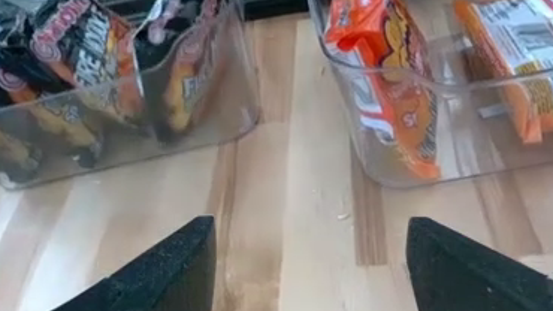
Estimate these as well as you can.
What's the move from fingertips to the dark brown packets @ [70, 36], per gripper axis? Give it in inches.
6.5 to the left, 0.5 up and 11.2 forward
